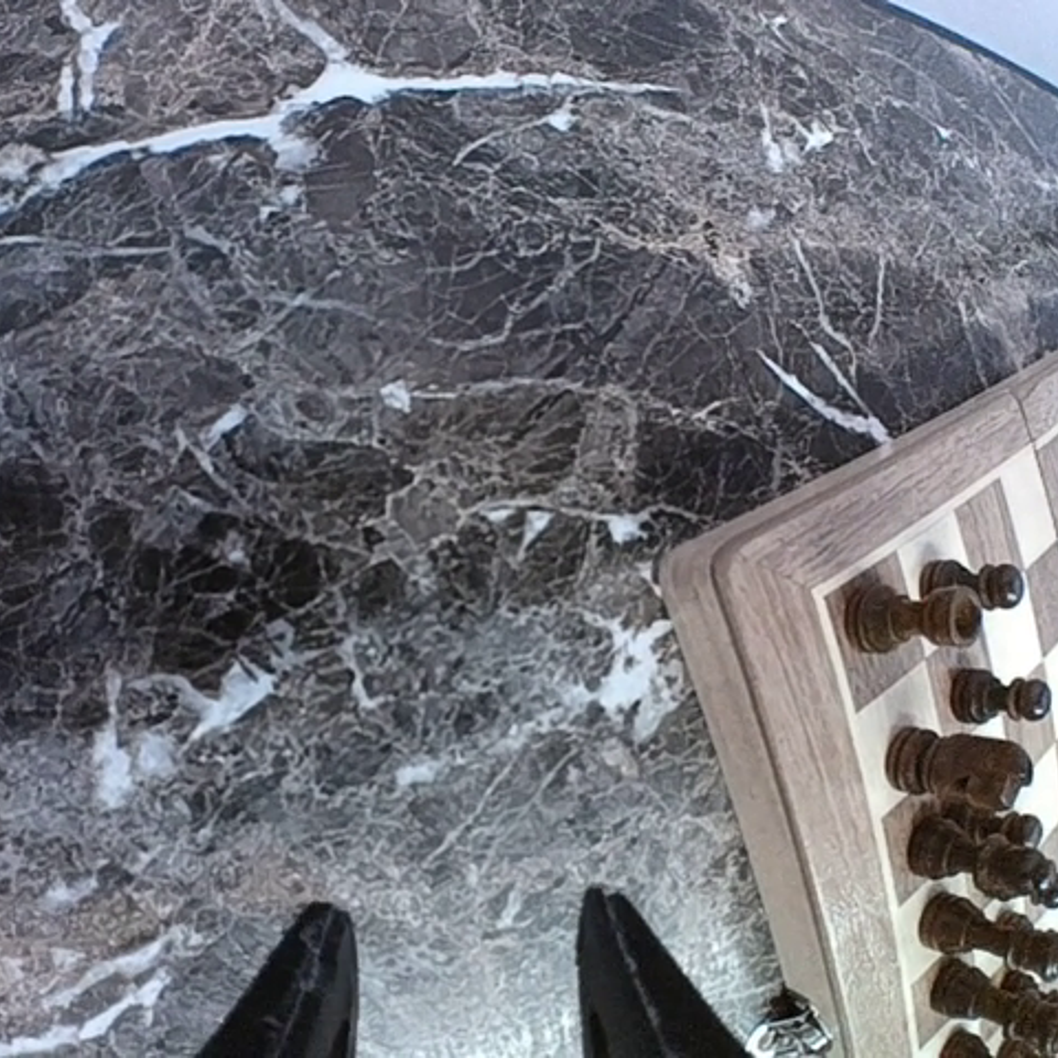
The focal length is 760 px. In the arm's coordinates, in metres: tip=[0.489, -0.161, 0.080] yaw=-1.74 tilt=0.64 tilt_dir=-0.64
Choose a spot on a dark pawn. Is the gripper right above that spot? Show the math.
Dark pawn: pixel (995, 585)
Going straight down, the gripper lands at: (373, 829)
Gap right in the image ~ 0.138 m
Gap up in the image ~ 0.047 m
Image right, in the arm's axes = (cos(yaw), sin(yaw)) = (cos(-1.74), sin(-1.74)) = (-0.168, -0.986)
Image up, in the arm's axes = (-sin(yaw), cos(yaw)) = (0.986, -0.168)
Move = gap right * image right + gap up * image up = 0.138 * (-0.168, -0.986) + 0.047 * (0.986, -0.168) = (0.023, -0.144) m
New position = tip + move = (0.489, -0.161) + (0.023, -0.144) = (0.512, -0.305) m
Distance to move = sqrt(0.023**2 + (-0.144)**2) = 0.146 m
Lined up (within 0.02 m)? 0.146 >= 0.02, so no
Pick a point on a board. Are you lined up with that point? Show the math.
Board: pixel (1010, 479)
Going straight down, the gripper lands at: (373, 829)
Gap right in the image ~ 0.189 m
Gap up in the image ~ 0.080 m
Image right, in the arm's axes = (cos(yaw), sin(yaw)) = (cos(-1.74), sin(-1.74)) = (-0.168, -0.986)
Image up, in the arm's axes = (-sin(yaw), cos(yaw)) = (0.986, -0.168)
Move = gap right * image right + gap up * image up = 0.189 * (-0.168, -0.986) + 0.080 * (0.986, -0.168) = (0.047, -0.200) m
New position = tip + move = (0.489, -0.161) + (0.047, -0.200) = (0.536, -0.361) m
Distance to move = sqrt(0.047**2 + (-0.200)**2) = 0.205 m
Lined up (within 0.02 m)? 0.205 >= 0.02, so no
